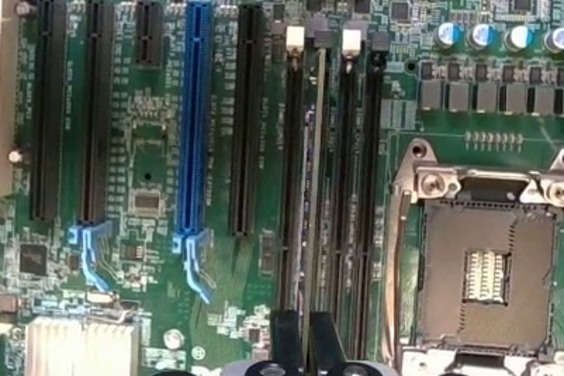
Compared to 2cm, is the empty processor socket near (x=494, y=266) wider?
Yes
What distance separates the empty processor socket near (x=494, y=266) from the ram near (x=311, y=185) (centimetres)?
7.8
